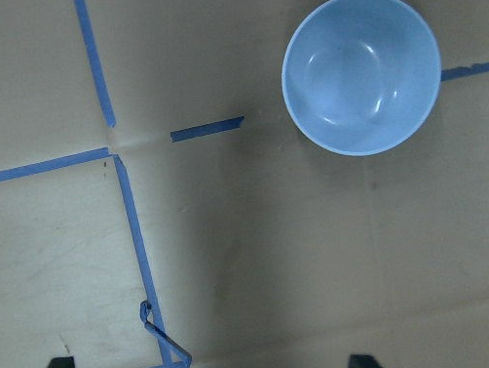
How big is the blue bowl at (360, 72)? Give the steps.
Real size ≈ 13.3 cm
Opposite edges: (303, 132), (420, 15)
Apparent size = √((420 − 303)² + (132 − 15)²) = 165 px
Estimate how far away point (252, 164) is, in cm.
45.1
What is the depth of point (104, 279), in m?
0.47
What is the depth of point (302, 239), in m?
0.46
